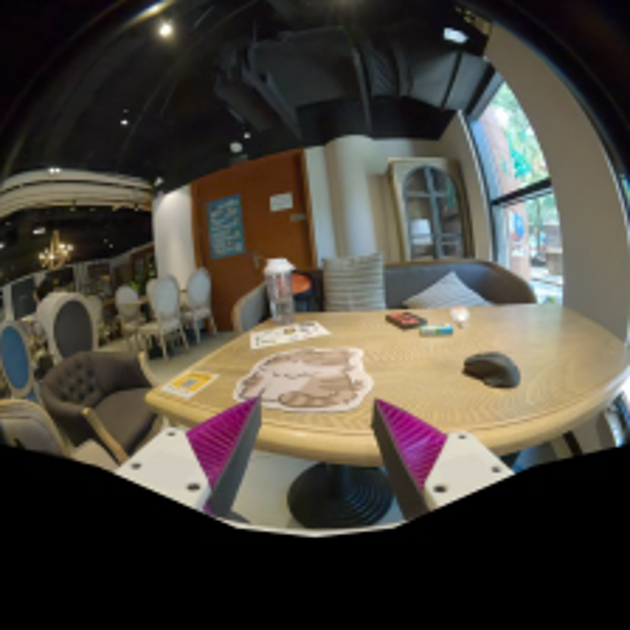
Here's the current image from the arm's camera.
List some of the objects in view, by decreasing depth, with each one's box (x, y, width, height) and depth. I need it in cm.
- white chair: [180, 267, 37, 76]; 309.2 cm
- white paper card: [270, 194, 22, 17]; 307.5 cm
- white chair: [115, 284, 31, 68]; 290.3 cm
- white chair: [138, 276, 50, 84]; 253.5 cm
- wooden glass cabinet: [388, 158, 84, 104]; 224.6 cm
- striped cushion: [323, 253, 62, 59]; 165.6 cm
- striped cushion: [402, 273, 90, 36]; 140.4 cm
- brown leather sofa: [231, 259, 306, 73]; 131.6 cm
- clear plastic bottle: [264, 259, 31, 67]; 79.0 cm
- white paper card: [250, 321, 79, 28]; 73.3 cm
- dark red box: [385, 312, 43, 17]; 67.7 cm
- white paper card: [160, 371, 59, 28]; 45.6 cm
- cat-shaped placemat: [233, 349, 141, 64]; 43.3 cm
- black computer mouse: [464, 352, 56, 36]; 31.7 cm

